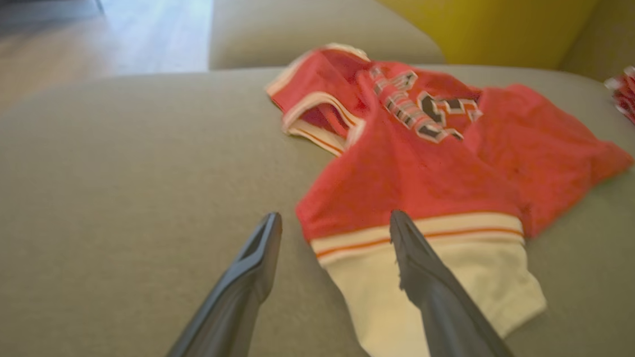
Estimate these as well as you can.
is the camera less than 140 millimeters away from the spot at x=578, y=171 no
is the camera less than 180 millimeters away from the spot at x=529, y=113 no
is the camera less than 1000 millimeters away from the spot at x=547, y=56 yes
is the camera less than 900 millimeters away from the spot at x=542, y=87 yes
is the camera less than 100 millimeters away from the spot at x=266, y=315 no
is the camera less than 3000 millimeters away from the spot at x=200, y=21 yes
